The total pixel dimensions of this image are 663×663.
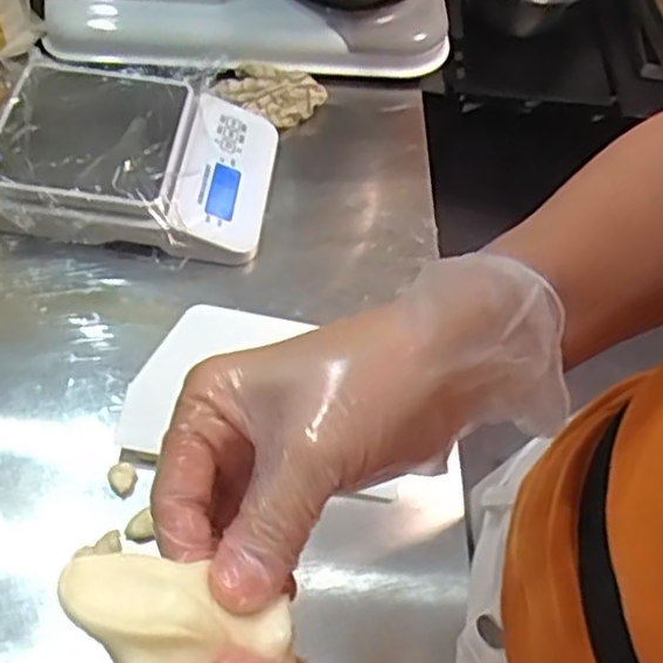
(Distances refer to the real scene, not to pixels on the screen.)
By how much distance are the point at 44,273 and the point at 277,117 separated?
0.27 meters

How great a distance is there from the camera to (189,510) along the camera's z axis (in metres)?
0.23

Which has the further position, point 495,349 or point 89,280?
point 89,280

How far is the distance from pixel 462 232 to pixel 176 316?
1213 mm

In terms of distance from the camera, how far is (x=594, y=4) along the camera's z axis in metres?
1.71

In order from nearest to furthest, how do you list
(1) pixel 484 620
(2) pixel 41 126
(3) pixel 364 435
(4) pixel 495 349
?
(3) pixel 364 435 → (4) pixel 495 349 → (1) pixel 484 620 → (2) pixel 41 126

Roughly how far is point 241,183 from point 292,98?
0.419 ft

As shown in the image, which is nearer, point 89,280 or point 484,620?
point 484,620

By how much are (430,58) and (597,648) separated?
622mm

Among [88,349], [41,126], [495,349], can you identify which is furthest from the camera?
[41,126]

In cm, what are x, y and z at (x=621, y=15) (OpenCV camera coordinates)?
(61.4, -67.6, 175.3)

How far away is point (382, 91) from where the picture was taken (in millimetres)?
807

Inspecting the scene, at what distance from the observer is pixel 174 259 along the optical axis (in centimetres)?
60.9

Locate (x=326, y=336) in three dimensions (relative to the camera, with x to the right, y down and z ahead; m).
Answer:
(-0.002, 0.002, 0.249)

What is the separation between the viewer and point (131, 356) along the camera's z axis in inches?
22.61

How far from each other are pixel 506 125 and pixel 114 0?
1146 mm

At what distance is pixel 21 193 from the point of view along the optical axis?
1.961 feet

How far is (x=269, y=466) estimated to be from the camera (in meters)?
0.23

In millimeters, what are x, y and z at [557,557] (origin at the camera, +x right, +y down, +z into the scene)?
(98, 99, 352)

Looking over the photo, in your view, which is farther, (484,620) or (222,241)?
(222,241)

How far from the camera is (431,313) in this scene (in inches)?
9.84

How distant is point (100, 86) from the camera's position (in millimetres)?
672

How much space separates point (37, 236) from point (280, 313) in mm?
206
